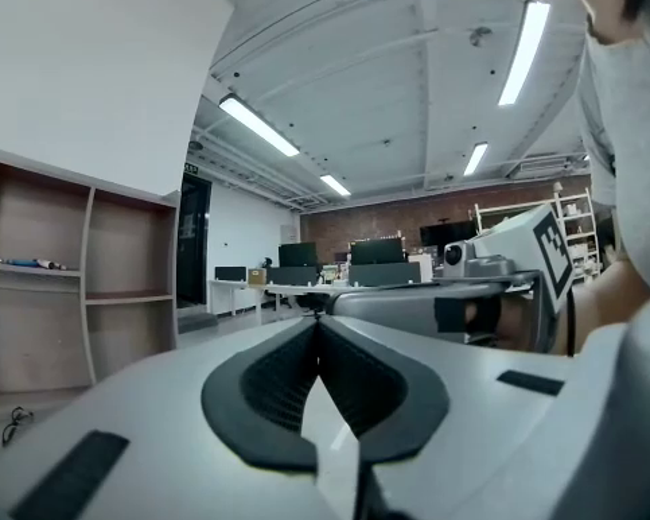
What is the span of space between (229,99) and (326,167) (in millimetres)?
2627

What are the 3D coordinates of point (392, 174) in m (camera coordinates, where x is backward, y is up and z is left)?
(-4.194, 1.900, -1.549)

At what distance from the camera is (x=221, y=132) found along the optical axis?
226.8 cm

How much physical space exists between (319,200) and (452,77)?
3.888m

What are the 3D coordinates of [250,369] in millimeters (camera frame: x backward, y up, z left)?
(-69, -41, 26)

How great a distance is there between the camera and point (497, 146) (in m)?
2.835

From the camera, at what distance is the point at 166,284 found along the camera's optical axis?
0.539 meters

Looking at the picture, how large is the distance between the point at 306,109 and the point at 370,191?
10.513ft

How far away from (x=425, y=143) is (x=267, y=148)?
8.448 feet

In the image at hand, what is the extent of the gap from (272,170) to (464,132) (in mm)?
3489

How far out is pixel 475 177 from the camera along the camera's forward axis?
13.274 feet

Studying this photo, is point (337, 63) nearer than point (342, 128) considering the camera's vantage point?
Yes

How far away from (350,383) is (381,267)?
229.4cm

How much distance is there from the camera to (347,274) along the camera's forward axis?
2.520m

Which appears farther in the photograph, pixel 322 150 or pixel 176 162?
pixel 322 150

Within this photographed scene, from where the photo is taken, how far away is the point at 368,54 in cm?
121.7

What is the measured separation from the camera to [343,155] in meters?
3.293

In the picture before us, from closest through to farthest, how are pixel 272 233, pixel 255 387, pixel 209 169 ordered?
1. pixel 255 387
2. pixel 209 169
3. pixel 272 233

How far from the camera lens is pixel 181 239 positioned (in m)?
3.599

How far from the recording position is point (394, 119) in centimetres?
230.9

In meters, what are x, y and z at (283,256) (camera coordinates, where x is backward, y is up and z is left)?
(-2.995, 0.043, 0.622)

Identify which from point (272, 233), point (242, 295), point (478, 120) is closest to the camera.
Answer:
point (478, 120)

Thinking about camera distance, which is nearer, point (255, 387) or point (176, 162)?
point (255, 387)
